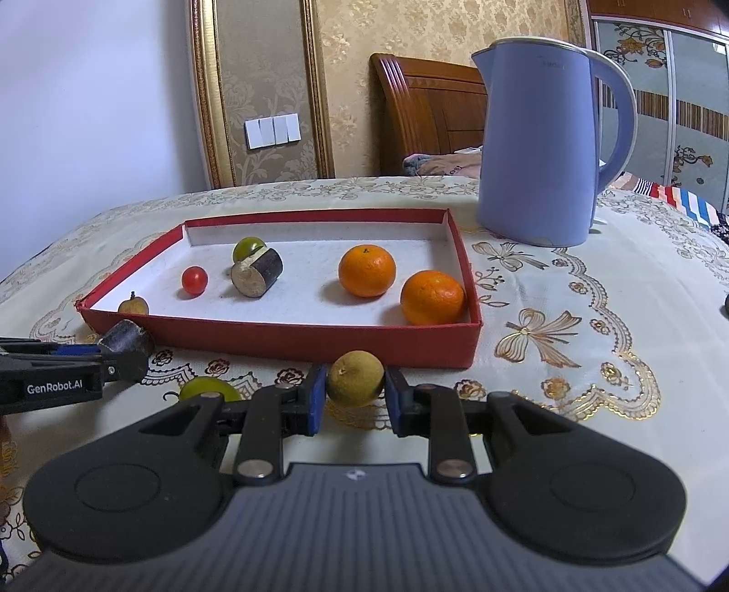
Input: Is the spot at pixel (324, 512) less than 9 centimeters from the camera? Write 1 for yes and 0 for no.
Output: 1
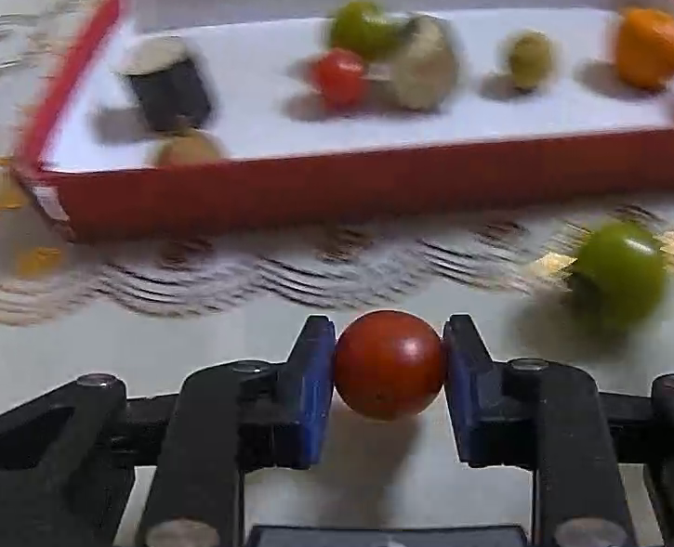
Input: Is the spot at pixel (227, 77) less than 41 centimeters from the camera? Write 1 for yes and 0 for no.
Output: 1
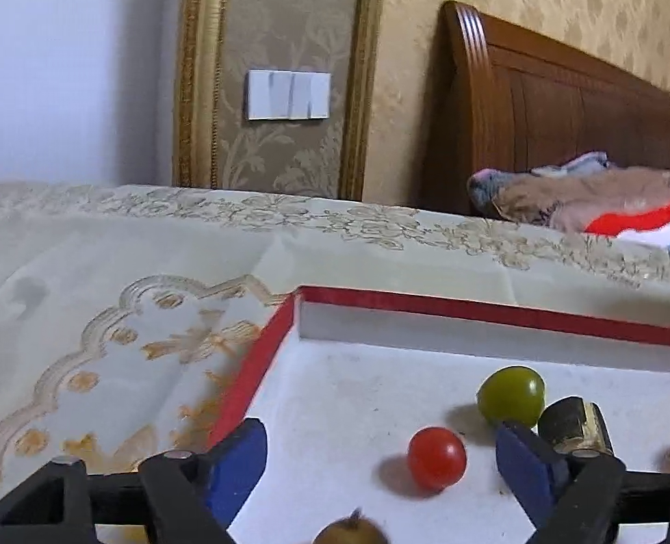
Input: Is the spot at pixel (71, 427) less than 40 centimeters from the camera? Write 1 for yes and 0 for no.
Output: 1
